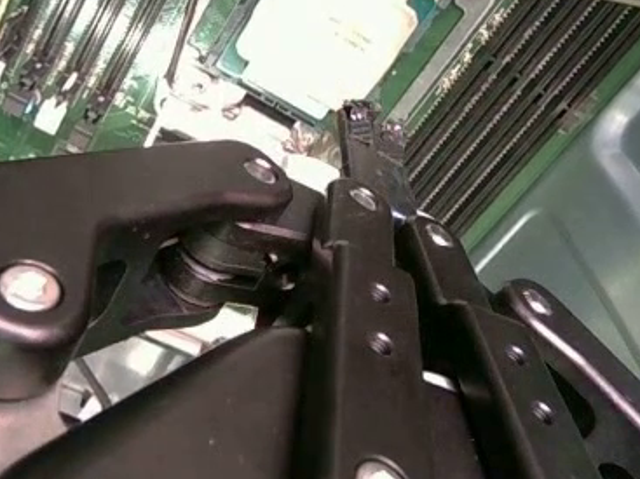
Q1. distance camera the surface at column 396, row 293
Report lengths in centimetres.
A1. 10.1

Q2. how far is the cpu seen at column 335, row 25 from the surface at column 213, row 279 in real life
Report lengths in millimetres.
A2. 108

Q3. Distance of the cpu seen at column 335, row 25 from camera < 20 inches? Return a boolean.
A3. True

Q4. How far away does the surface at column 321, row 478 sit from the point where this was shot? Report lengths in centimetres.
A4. 6.5

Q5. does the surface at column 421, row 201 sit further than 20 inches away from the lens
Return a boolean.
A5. False

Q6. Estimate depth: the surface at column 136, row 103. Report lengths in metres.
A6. 0.214

